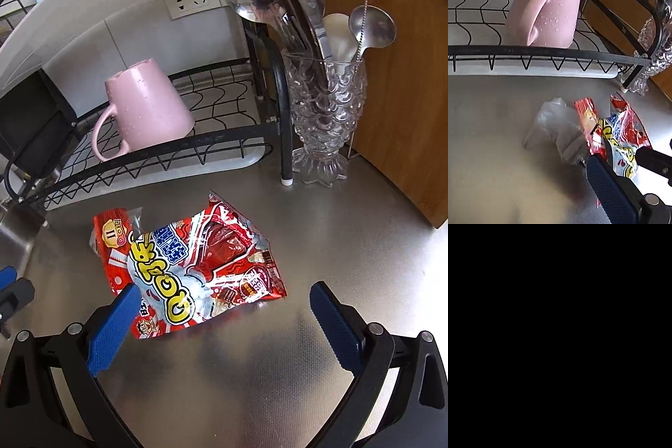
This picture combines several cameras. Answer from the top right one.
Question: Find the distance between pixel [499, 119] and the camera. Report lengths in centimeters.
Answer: Its depth is about 21.4 centimeters.

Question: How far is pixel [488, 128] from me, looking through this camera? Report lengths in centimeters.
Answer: The camera is 20.3 centimeters from pixel [488, 128].

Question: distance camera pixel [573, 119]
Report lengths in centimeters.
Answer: Around 17.9 centimeters.

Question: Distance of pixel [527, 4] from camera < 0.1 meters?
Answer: No.

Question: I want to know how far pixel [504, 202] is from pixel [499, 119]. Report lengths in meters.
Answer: Around 0.088 meters, point to point.

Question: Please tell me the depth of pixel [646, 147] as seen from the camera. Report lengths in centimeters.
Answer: The camera is 17.8 centimeters from pixel [646, 147].

